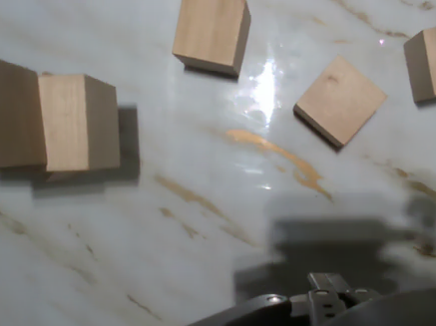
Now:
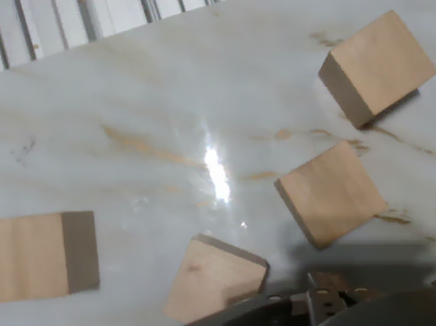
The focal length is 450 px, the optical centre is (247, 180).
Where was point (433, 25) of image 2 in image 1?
out of view
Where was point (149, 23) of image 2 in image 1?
out of view
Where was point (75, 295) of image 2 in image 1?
[216, 80]
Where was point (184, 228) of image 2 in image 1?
[316, 57]
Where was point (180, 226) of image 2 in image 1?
[314, 54]
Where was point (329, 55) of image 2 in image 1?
out of view
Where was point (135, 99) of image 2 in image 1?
out of view
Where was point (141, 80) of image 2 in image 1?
out of view
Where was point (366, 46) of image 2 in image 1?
out of view
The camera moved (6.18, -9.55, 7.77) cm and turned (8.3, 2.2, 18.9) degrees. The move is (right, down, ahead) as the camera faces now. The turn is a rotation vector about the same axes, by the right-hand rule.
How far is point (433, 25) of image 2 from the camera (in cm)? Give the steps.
Match in image 1: out of view, so can't triangulate
Depth by eye ~ 33.2 cm
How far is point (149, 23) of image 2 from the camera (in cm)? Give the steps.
Match in image 1: out of view, so can't triangulate
Depth by eye ~ 33.3 cm
